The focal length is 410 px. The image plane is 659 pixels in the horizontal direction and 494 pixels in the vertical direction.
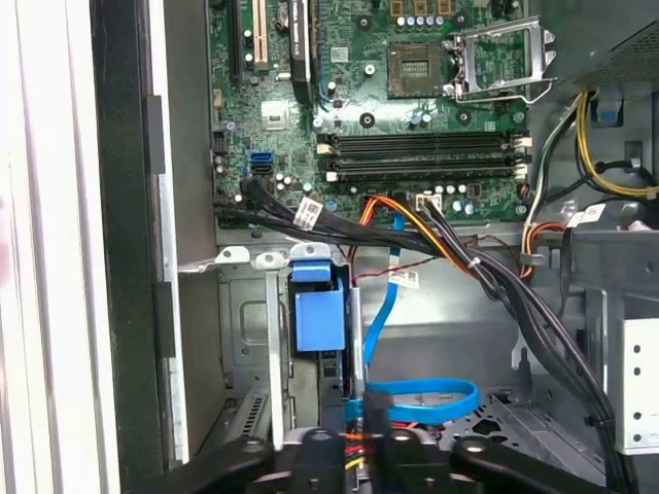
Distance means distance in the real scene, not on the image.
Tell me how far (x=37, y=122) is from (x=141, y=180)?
0.253 m

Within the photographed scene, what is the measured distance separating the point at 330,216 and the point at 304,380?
0.104m

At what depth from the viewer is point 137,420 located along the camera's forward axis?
16.6cm

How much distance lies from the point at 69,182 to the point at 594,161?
435 millimetres

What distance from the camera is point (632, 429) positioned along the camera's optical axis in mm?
181

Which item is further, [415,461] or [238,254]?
[238,254]

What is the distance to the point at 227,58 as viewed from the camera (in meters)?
0.315

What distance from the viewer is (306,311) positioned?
182 millimetres

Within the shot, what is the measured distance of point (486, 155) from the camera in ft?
1.043

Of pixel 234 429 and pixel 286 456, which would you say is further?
pixel 234 429

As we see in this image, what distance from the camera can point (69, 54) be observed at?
332 millimetres

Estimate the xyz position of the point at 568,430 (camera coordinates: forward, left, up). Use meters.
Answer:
(0.281, -0.168, -0.124)

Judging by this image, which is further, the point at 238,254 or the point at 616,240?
the point at 616,240

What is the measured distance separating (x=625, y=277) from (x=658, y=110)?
0.198 m

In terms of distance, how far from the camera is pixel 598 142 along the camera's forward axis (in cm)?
33.0

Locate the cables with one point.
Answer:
(306, 214)

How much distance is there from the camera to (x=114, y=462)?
6.64 inches

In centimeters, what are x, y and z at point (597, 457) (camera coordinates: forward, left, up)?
(24.8, -16.6, -12.6)
